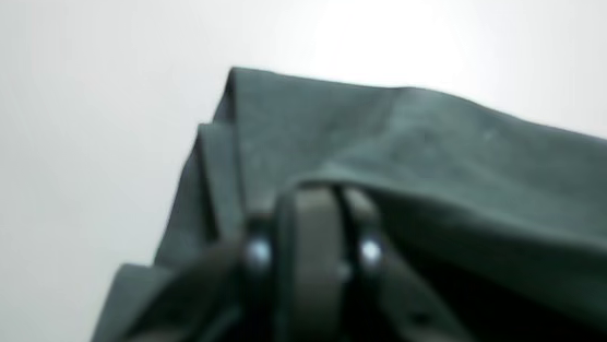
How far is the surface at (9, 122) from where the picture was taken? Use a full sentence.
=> The estimated depth of the surface at (9, 122) from the camera is 24.5 cm.
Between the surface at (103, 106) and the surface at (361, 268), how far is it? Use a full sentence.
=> Measured point to point, the surface at (361, 268) and the surface at (103, 106) are 17.6 cm apart.
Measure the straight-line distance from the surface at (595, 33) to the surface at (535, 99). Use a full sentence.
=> The surface at (595, 33) and the surface at (535, 99) are 3.7 cm apart.
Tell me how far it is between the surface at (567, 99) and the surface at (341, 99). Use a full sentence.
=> Taking depth into account, the surface at (567, 99) and the surface at (341, 99) are 8.8 cm apart.
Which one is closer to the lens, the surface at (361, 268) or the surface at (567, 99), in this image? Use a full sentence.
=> Of the surface at (361, 268) and the surface at (567, 99), the camera is closer to the surface at (361, 268).
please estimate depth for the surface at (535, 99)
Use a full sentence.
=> The surface at (535, 99) is at a depth of 23.6 cm.
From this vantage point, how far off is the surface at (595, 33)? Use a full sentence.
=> The depth of the surface at (595, 33) is 24.3 cm.
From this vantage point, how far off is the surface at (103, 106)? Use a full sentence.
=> Looking through the camera, the surface at (103, 106) is about 24.5 cm away.
